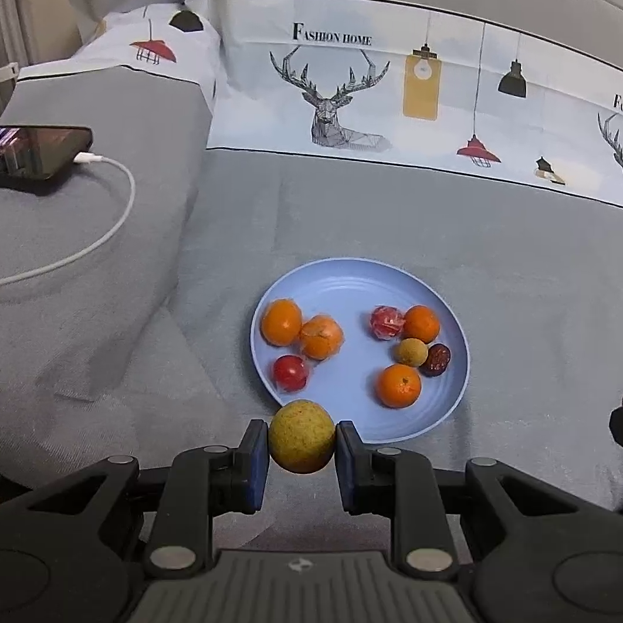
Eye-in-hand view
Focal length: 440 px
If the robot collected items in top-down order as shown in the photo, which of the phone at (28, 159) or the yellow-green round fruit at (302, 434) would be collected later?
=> The yellow-green round fruit.
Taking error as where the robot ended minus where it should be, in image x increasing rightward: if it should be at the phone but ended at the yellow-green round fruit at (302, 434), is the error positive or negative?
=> Positive.
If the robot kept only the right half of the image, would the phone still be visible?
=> No.
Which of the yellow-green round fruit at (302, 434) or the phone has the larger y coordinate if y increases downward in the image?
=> The yellow-green round fruit.
